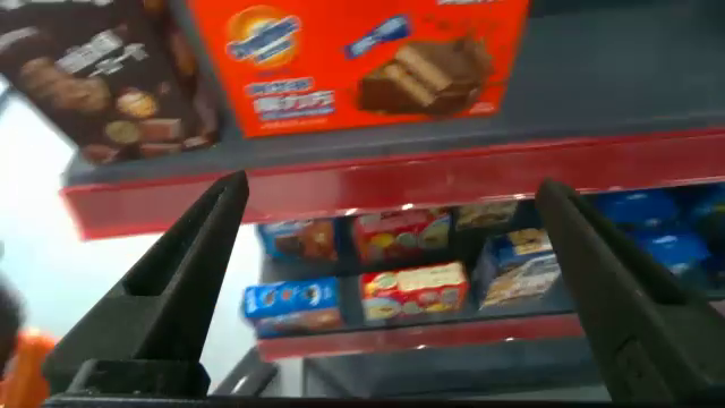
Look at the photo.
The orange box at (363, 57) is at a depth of 15.0 cm.
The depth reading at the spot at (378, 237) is 47.9 cm.
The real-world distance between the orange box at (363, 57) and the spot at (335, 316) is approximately 35.6 cm.
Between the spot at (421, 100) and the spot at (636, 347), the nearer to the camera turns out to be the spot at (636, 347).
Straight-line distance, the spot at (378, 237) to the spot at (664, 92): 32.6 cm.
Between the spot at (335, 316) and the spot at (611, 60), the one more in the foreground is the spot at (611, 60).
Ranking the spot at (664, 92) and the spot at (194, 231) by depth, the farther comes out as the spot at (664, 92).
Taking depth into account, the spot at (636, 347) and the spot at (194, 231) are 10.6 cm apart.
